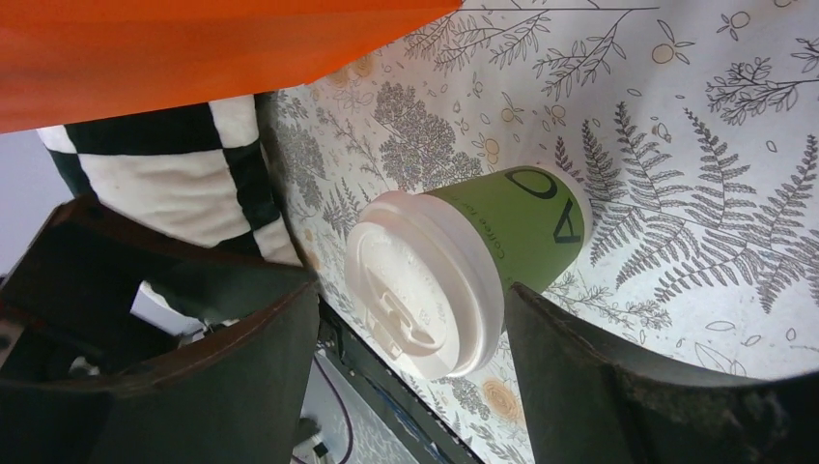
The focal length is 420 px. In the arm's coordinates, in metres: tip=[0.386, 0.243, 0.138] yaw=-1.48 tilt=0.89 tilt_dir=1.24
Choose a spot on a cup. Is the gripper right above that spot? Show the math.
Cup: pixel (476, 236)
Where the gripper would land: (448, 267)
Offset right in the picture ≈ 0.000 m
Offset up in the picture ≈ 0.007 m
Picture right, in the arm's axes = (cos(yaw), sin(yaw)) = (cos(-1.48), sin(-1.48)) = (0.091, -0.996)
Picture up, in the arm's axes = (-sin(yaw), cos(yaw)) = (0.996, 0.091)
Move = offset right · picture right + offset up · picture up = 0.000 · (0.091, -0.996) + 0.007 · (0.996, 0.091) = (0.007, 0.001) m
Target = tip + move = (0.386, 0.243) + (0.007, 0.001) = (0.393, 0.244) m
Distance to move = √(0.007² + 0.001²) = 0.007 m
Lined up (within 0.02 m)? 0.007 < 0.02, so yes
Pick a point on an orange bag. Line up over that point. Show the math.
Orange bag: pixel (103, 58)
Where the gripper would land: (448, 267)
Offset right in the picture ≈ -0.148 m
Offset up in the picture ≈ 0.067 m
Picture right, in the arm's axes = (cos(yaw), sin(yaw)) = (cos(-1.48), sin(-1.48)) = (0.091, -0.996)
Picture up, in the arm's axes = (-sin(yaw), cos(yaw)) = (0.996, 0.091)
Move = offset right · picture right + offset up · picture up = -0.148 · (0.091, -0.996) + 0.067 · (0.996, 0.091) = (0.053, 0.154) m
Target = tip + move = (0.386, 0.243) + (0.053, 0.154) = (0.439, 0.397) m
Distance to move = √(0.053² + 0.154²) = 0.163 m
Lined up before the move (within 0.02 m)? 0.163 ≥ 0.02, so no
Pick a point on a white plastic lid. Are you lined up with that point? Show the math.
White plastic lid: pixel (428, 300)
Where the gripper would land: (448, 267)
Offset right in the picture ≈ -0.005 m
Offset up in the picture ≈ -0.017 m
Picture right, in the arm's axes = (cos(yaw), sin(yaw)) = (cos(-1.48), sin(-1.48)) = (0.091, -0.996)
Picture up, in the arm's axes = (-sin(yaw), cos(yaw)) = (0.996, 0.091)
Move = offset right · picture right + offset up · picture up = -0.005 · (0.091, -0.996) + (-0.017) · (0.996, 0.091) = (-0.017, 0.003) m
Target = tip + move = (0.386, 0.243) + (-0.017, 0.003) = (0.369, 0.246) m
Distance to move = √((-0.017)² + 0.003²) = 0.017 m
Lined up (within 0.02 m)? 0.017 < 0.02, so yes
